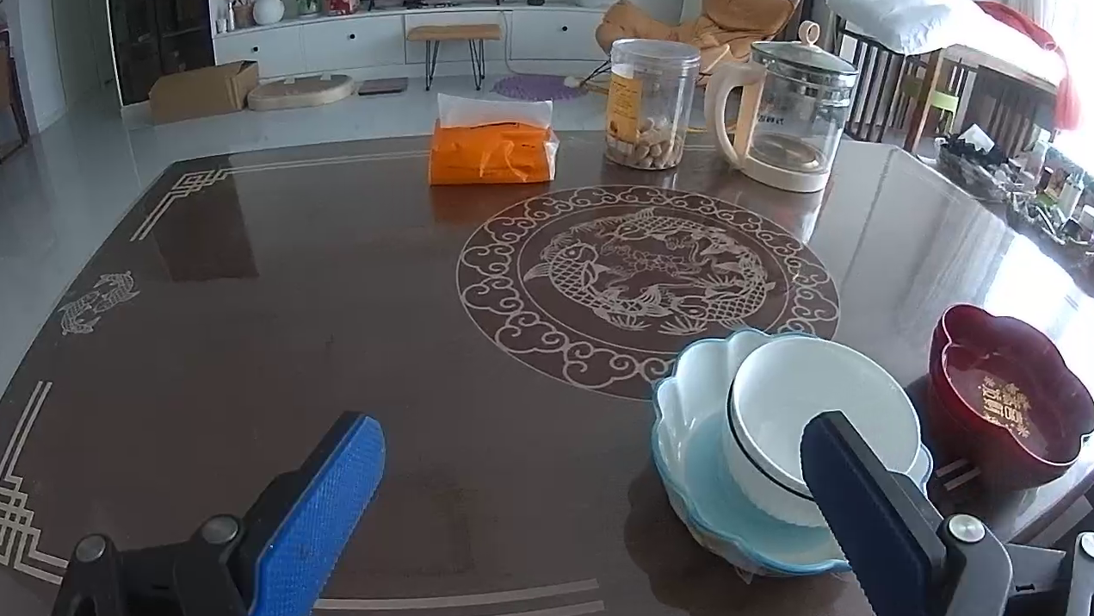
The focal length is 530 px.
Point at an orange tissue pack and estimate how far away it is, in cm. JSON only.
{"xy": [484, 140], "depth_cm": 59.1}
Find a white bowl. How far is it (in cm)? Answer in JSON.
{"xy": [799, 376], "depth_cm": 29.5}
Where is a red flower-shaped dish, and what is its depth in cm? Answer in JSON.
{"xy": [1004, 404], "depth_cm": 33.3}
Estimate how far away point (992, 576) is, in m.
0.05
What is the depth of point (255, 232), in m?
0.49
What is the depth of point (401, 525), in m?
0.26
